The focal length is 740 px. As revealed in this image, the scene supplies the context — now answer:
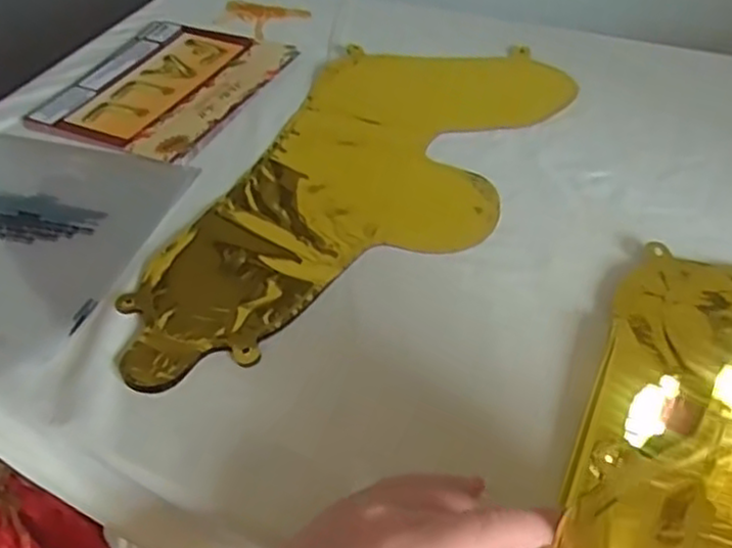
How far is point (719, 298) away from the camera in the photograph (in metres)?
0.451

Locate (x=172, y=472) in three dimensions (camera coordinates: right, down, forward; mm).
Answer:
(-101, 104, 385)

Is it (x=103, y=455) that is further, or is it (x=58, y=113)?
(x=58, y=113)

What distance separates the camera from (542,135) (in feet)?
1.929

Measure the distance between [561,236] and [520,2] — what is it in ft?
2.642

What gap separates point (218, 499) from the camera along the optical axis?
37.5cm

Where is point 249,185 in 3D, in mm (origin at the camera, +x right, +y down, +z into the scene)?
(-90, -69, 573)

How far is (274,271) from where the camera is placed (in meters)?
0.487

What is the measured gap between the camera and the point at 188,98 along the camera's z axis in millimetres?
651

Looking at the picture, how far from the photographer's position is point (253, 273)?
1.595ft

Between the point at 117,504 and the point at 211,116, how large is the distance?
1.132ft

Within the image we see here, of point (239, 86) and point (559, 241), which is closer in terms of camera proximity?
point (559, 241)

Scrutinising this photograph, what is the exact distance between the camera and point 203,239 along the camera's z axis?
1.654ft

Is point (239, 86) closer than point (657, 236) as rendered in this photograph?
No

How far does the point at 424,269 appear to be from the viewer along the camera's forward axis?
486 mm

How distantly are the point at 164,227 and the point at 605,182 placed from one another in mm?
326

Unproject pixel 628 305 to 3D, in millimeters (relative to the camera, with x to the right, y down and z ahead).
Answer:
(160, 19, 449)

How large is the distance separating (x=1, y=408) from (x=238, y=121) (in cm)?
30.9

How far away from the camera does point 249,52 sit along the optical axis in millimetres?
712

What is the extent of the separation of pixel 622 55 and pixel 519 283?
29.5 cm

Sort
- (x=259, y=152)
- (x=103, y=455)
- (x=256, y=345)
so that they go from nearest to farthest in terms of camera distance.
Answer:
1. (x=103, y=455)
2. (x=256, y=345)
3. (x=259, y=152)

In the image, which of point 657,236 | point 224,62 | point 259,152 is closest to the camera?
point 657,236

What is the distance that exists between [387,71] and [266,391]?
0.344 meters
